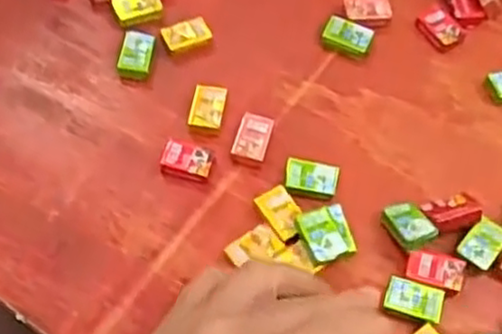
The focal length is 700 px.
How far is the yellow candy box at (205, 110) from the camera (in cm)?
36.9
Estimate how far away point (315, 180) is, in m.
0.35
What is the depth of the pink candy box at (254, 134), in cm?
36.0
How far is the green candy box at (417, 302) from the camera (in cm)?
32.3
